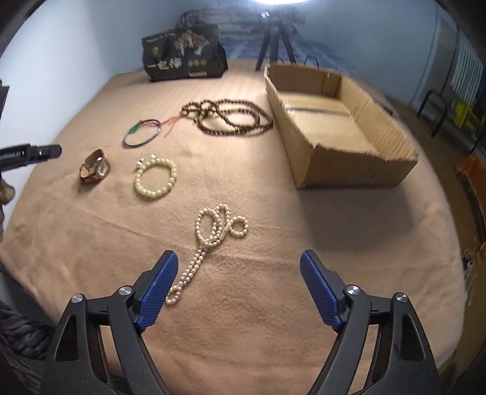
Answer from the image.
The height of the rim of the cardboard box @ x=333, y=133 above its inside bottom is 6.2 cm.
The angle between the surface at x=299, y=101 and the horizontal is 1°.
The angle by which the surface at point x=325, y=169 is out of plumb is 3°.
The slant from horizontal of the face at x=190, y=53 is 75°.
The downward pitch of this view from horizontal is 57°.
